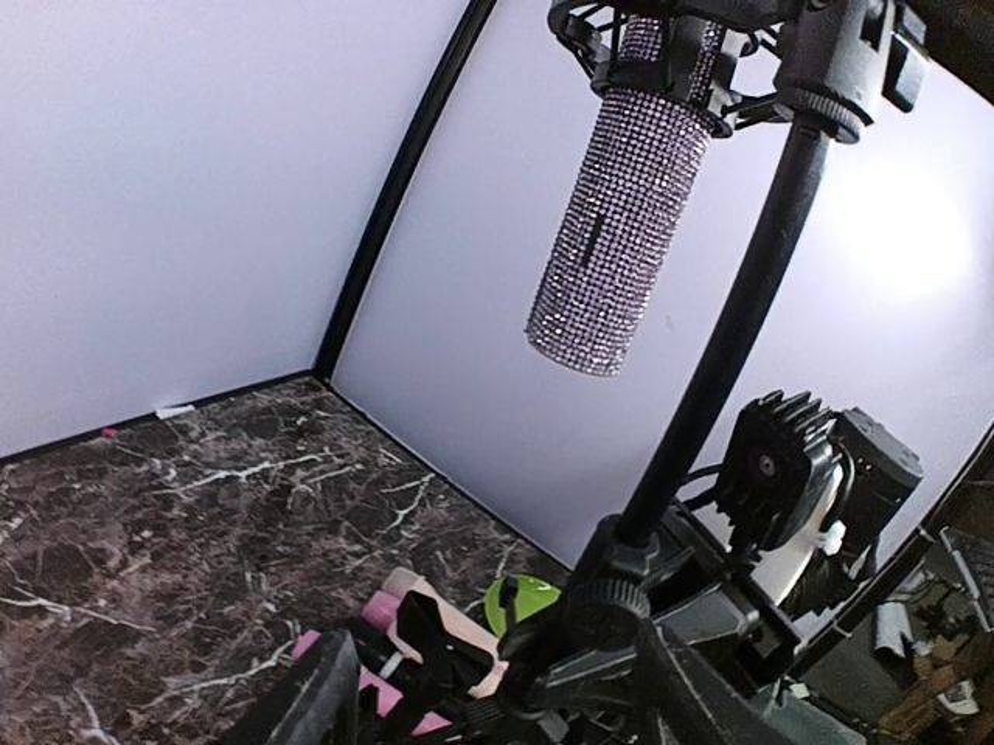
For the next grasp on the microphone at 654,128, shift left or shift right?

Right

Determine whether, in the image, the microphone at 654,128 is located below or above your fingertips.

Above

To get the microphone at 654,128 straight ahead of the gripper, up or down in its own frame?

Up

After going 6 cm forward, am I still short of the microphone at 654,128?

Yep

